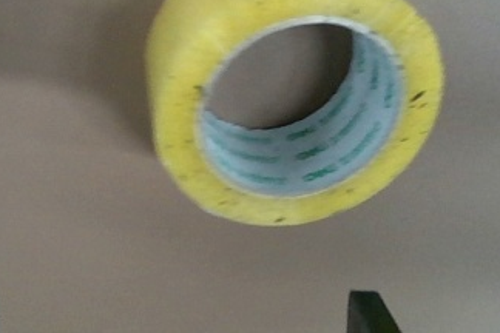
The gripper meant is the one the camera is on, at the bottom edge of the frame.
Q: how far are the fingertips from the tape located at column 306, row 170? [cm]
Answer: 11.2 cm
